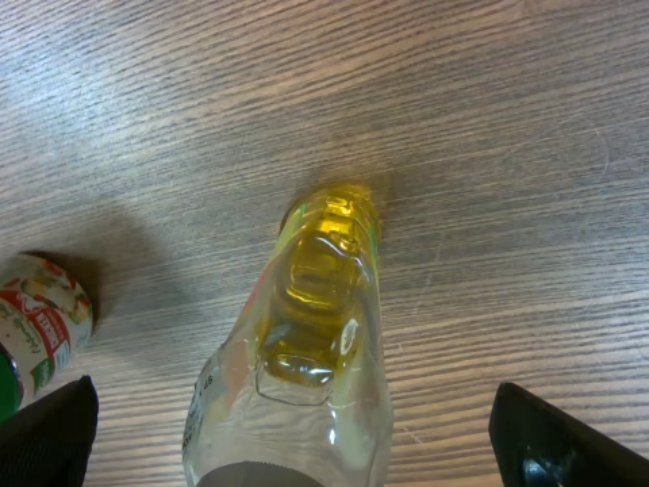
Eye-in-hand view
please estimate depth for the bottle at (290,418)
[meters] About 0.078 m from the camera.
